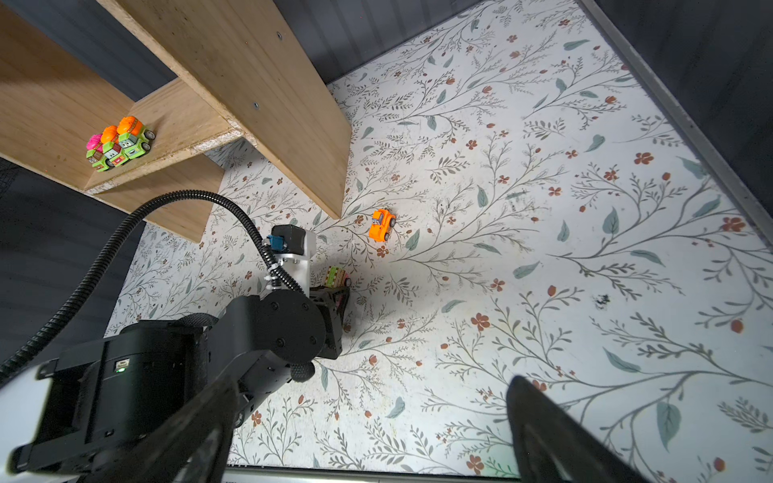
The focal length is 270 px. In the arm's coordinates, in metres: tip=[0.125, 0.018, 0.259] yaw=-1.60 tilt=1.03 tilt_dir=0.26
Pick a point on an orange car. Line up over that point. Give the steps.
Orange car: pixel (382, 220)
Where the gripper would land: (470, 391)
Offset right in the picture: about -0.087 m
Offset up in the picture: about 0.212 m
Picture right, in the arm's axes = (cos(yaw), sin(yaw)) = (cos(-1.60), sin(-1.60)) = (-0.029, -1.000)
Picture up, in the arm's axes = (-sin(yaw), cos(yaw)) = (1.000, -0.029)
Move = offset right * picture right + offset up * picture up = -0.087 * (-0.029, -1.000) + 0.212 * (1.000, -0.029) = (0.215, 0.081) m
Goal = tip + move = (0.125, 0.018) + (0.215, 0.081) = (0.340, 0.099) m
Length of the move = sqrt(0.215^2 + 0.081^2) = 0.230 m
Lined up before the move (within 0.02 m)? 0.230 >= 0.02, so no
